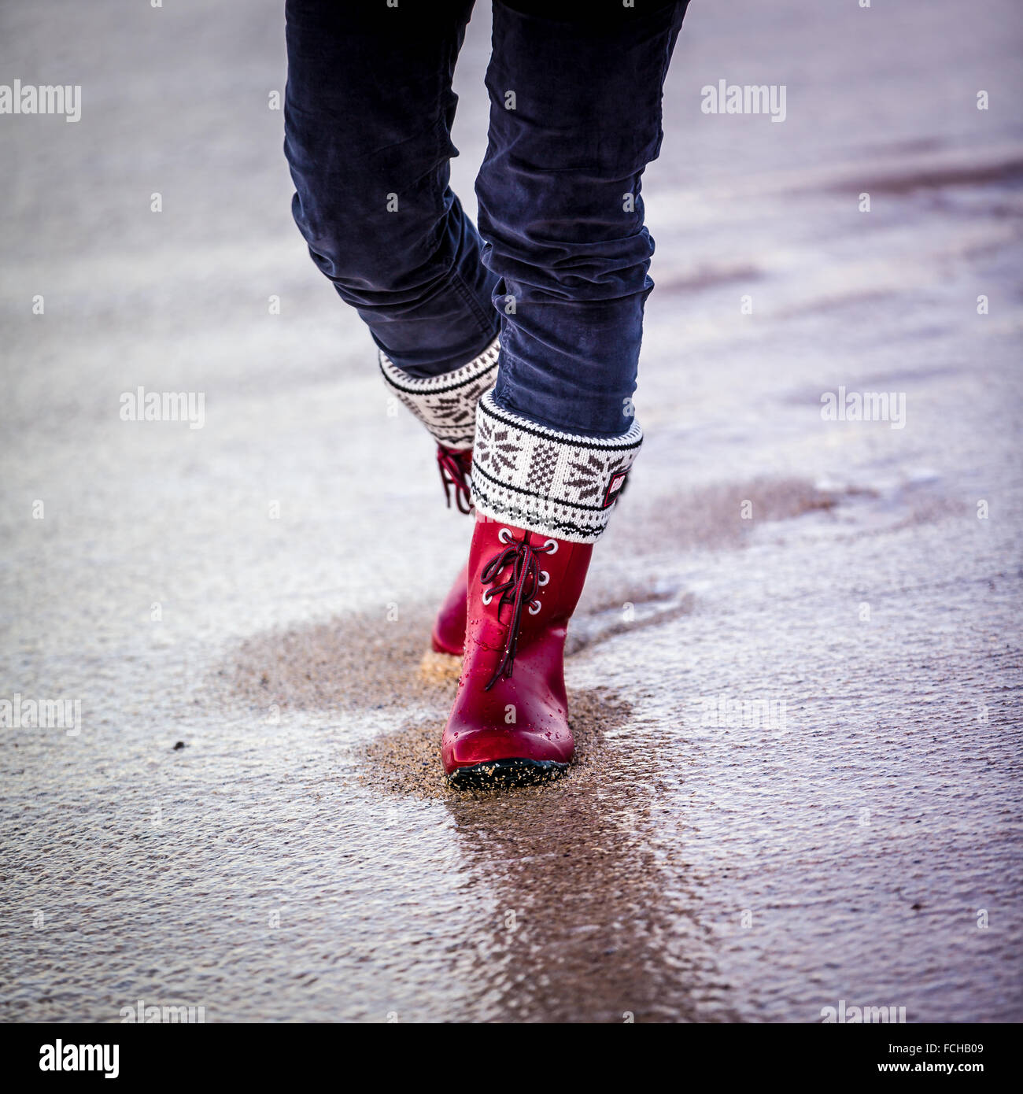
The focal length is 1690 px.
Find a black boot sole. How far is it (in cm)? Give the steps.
Pixel: (506, 774)
Edge pixels: (448, 779), (566, 768)
Size in the image = sqrt((566 - 448)^2 + (779 - 768)^2) = 119 px
True size: about 9.6 cm
Depth = focal length * true size / size in the image = 1690 * 9.6 / 119 = 136.3 cm
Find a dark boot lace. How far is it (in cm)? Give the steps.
Pixel: (515, 589)
Edge pixels: (488, 690), (526, 532)
Size in the image = sqrt((526 - 488)^2 + (690 - 532)^2) = 163 px
True size: about 13.5 cm
Depth = focal length * true size / size in the image = 1690 * 13.5 / 163 = 140.0 cm
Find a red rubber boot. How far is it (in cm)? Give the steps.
Pixel: (513, 658)
Edge pixels: (500, 782), (529, 533)
Size in the image = sqrt((529 - 500)^2 + (782 - 533)^2) = 251 px
True size: about 20.8 cm
Depth = focal length * true size / size in the image = 1690 * 20.8 / 251 = 140.0 cm
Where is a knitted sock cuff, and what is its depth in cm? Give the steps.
Pixel: (548, 474)
Edge pixels: (474, 455), (621, 490)
Size in the image = sqrt((621 - 474)^2 + (490 - 455)^2) = 151 px
True size: about 12.4 cm
Depth = focal length * true size / size in the image = 1690 * 12.4 / 151 = 138.8 cm
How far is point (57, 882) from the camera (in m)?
1.30
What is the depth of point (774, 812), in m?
1.28
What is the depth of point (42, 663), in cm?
173.1
